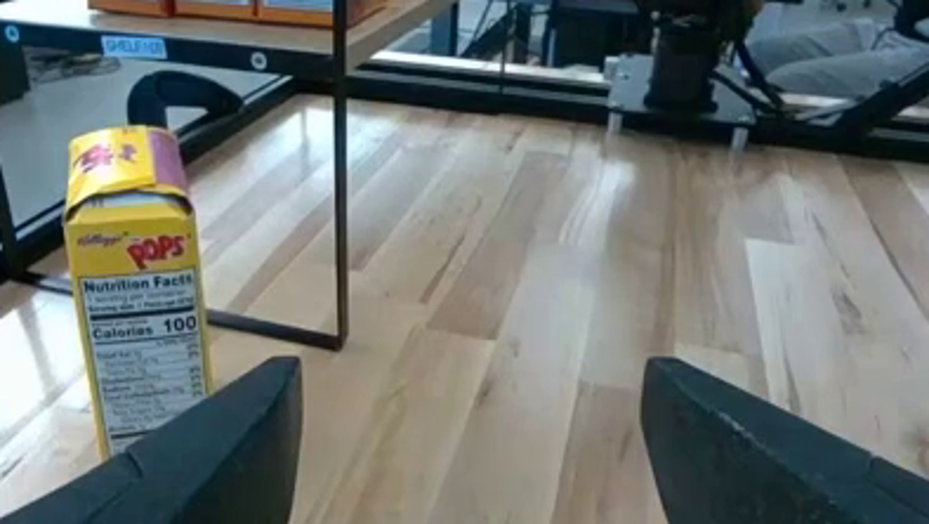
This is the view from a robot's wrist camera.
Operator: Would the horizontal pixel coordinate of the centre be larger than that of the yellow cereal box at 128,223?
Robot: yes
Operator: If the camera rolled a half turn around its lens axis, which side of the image would the yellow cereal box at 128,223 be on, left or right?
Robot: right
